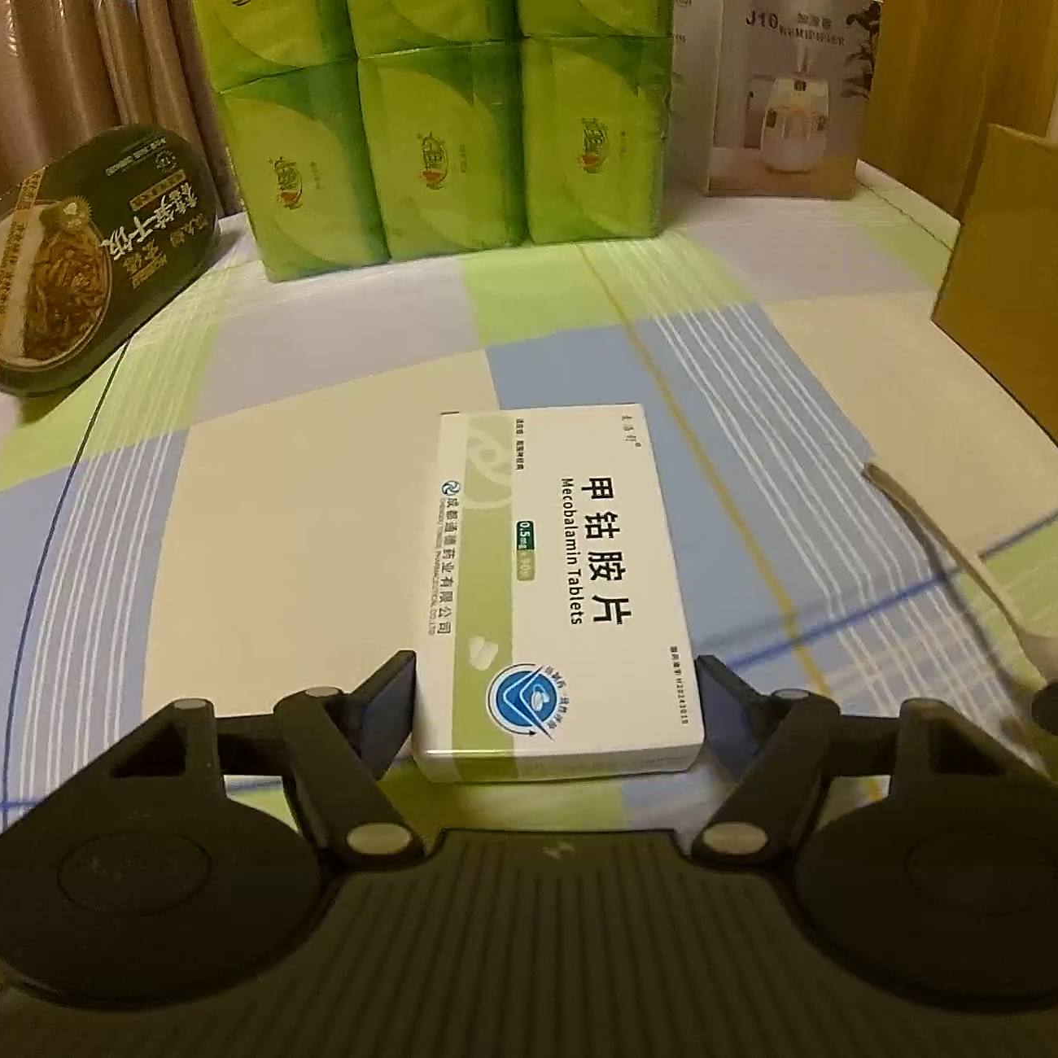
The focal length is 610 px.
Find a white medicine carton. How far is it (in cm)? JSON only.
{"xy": [553, 652], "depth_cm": 14.3}
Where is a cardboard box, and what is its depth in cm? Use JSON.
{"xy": [771, 86], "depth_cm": 31.9}
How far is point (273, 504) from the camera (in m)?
0.21
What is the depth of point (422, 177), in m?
0.29
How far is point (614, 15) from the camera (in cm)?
22.7
